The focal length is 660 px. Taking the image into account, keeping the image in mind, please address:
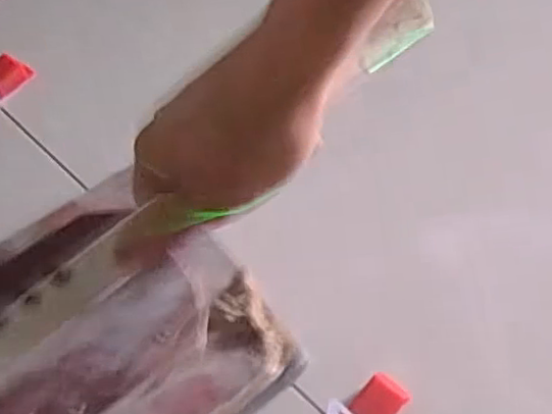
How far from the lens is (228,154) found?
0.31 m

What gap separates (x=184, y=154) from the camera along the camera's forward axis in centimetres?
31.9

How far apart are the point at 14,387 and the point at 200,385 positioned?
0.09 meters

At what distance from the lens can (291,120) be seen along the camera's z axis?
30.6cm

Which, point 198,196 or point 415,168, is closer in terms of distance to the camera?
point 198,196

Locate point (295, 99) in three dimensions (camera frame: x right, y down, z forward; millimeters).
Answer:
(9, -49, 305)

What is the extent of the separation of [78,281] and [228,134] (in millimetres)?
103

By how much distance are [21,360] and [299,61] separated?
192 millimetres

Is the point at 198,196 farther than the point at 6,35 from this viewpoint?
No

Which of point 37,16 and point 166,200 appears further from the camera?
point 37,16

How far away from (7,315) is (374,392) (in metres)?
0.19

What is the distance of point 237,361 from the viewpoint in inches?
13.29

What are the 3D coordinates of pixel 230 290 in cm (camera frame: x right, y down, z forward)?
(-2.5, 4.4, 35.4)

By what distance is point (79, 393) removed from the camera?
0.31 meters

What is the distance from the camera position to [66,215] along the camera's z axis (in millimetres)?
380

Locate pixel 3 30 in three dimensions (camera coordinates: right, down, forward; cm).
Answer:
(-21.3, -13.8, 51.7)

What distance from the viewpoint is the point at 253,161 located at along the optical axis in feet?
1.01

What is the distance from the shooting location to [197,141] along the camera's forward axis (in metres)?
0.32

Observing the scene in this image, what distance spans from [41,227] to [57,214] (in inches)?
0.47

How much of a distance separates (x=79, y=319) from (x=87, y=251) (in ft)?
0.11

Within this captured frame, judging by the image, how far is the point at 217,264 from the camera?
368 millimetres

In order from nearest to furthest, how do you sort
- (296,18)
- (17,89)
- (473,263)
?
(296,18) → (17,89) → (473,263)

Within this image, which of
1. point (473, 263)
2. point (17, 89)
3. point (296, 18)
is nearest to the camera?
point (296, 18)
